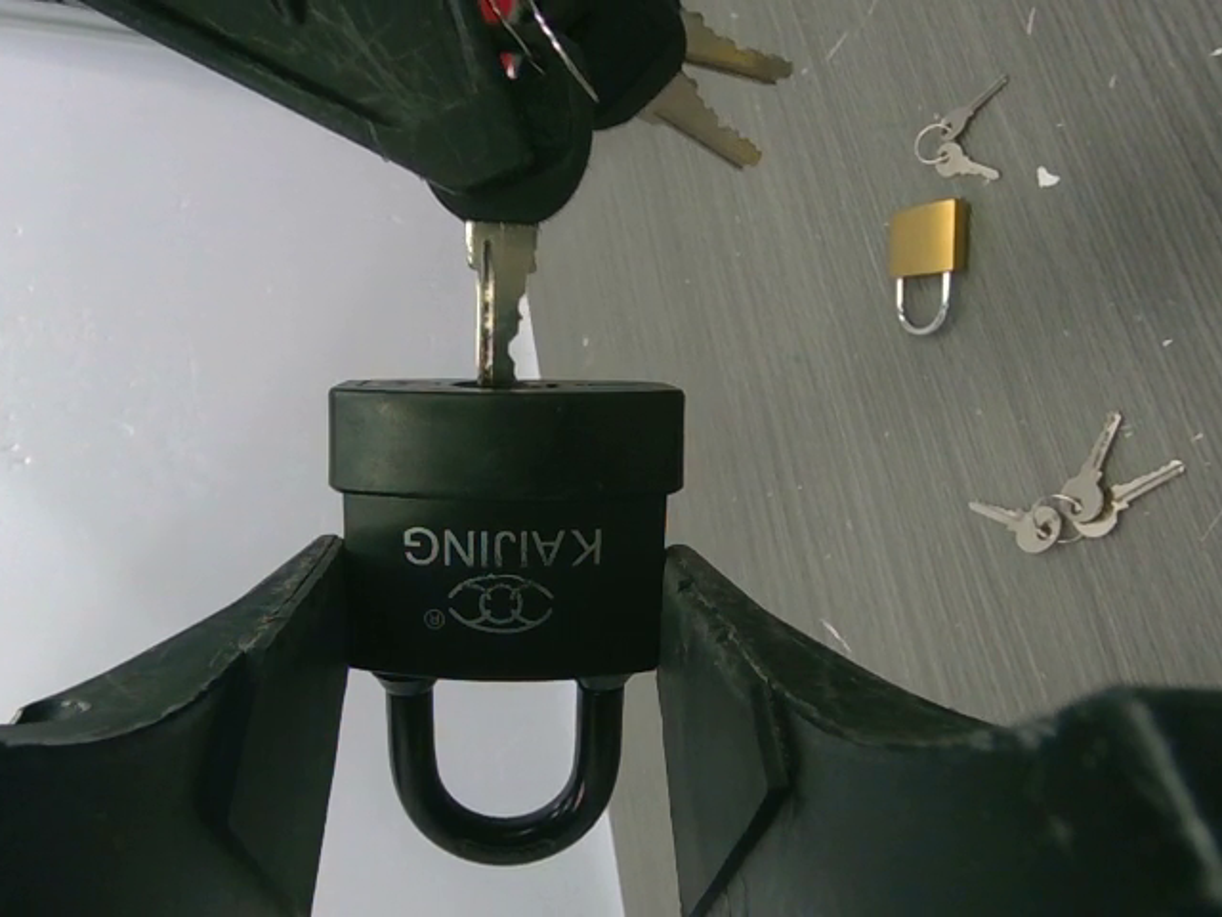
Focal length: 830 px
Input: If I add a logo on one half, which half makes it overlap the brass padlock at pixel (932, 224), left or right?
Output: Right.
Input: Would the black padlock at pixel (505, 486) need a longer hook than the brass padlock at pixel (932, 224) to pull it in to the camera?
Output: No.
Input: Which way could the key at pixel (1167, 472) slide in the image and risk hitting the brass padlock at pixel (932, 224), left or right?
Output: Left.
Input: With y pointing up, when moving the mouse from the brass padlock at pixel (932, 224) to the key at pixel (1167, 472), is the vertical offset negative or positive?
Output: Negative.
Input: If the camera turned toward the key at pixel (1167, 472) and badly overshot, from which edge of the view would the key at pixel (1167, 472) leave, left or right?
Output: Left.
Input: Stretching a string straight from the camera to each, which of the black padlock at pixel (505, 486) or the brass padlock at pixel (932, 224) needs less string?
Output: The black padlock.
